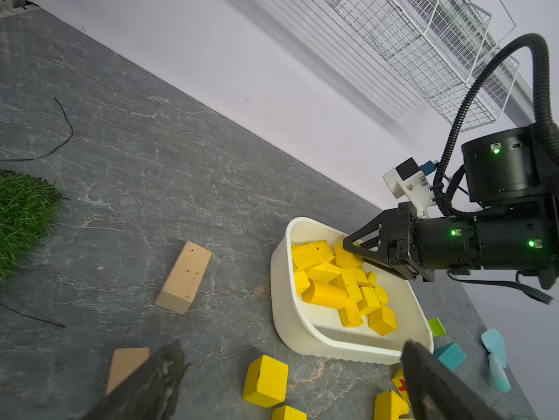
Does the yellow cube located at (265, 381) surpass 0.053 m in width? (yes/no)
No

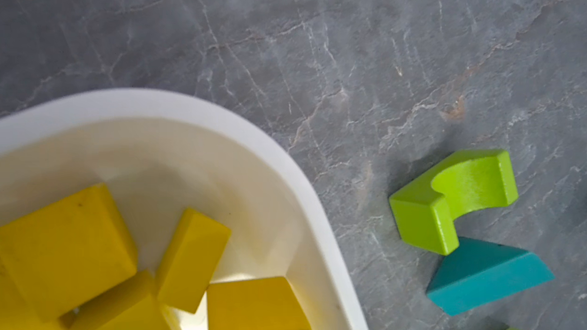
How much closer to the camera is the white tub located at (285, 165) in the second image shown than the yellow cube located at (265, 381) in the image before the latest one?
0.14 m

